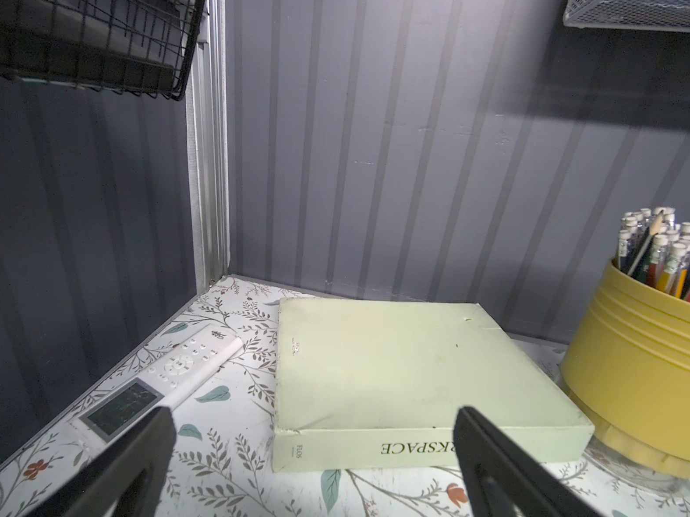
> what sideways move puts the gripper in line with the white remote (centimetres)? Return JSON. Count right as positive.
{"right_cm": -13.6}
> How much do the fingers need to go left or right to get in line with the pale green book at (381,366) (centimetres)? Return JSON. Use signs: + is right.
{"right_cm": 6.7}
> The gripper tips — how far from the yellow pencil cup (centimetres)? Return JSON.
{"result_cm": 28.3}
